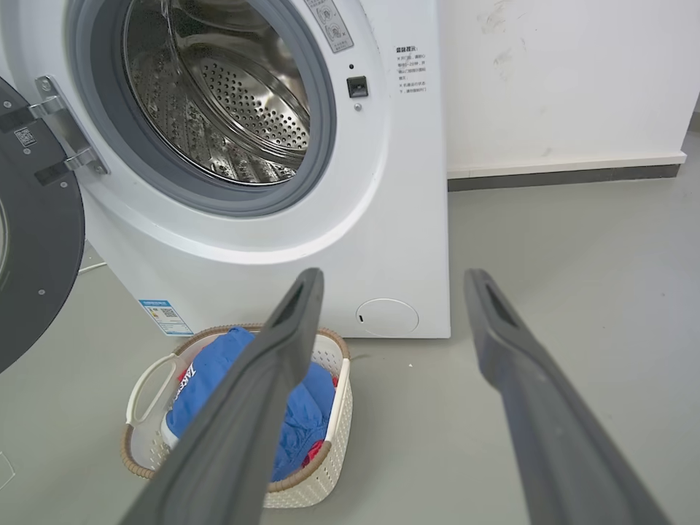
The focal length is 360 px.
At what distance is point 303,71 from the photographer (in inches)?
16.23

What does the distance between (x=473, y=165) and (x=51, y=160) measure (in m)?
0.937

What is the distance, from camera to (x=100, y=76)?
49.1cm

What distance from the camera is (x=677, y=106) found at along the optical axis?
823mm

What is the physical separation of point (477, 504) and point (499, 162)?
865mm

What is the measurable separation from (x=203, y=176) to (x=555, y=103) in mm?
864

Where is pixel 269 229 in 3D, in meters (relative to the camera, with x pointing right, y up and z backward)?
(-0.125, 0.052, -0.577)

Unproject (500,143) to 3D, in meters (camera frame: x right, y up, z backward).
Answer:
(0.423, 0.338, -0.975)

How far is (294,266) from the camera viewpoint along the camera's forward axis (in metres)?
0.594

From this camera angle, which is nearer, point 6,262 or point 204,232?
point 6,262

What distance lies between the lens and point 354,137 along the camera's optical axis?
0.453 meters

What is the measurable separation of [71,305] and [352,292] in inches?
34.12

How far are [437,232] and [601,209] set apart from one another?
2.233 ft

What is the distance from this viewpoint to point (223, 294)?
680 mm

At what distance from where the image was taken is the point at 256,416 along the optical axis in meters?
0.071

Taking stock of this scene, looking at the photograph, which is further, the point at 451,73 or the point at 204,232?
the point at 451,73

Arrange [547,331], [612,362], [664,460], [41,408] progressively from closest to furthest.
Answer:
[664,460]
[612,362]
[547,331]
[41,408]

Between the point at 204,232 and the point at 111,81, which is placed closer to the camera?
the point at 111,81

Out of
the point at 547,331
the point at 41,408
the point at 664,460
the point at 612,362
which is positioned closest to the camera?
the point at 664,460

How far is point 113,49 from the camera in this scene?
0.496 metres

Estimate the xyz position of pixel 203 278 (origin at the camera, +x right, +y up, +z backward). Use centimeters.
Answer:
(-25.4, -2.7, -65.8)

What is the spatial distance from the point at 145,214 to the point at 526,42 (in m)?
0.897

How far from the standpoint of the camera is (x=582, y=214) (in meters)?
0.896
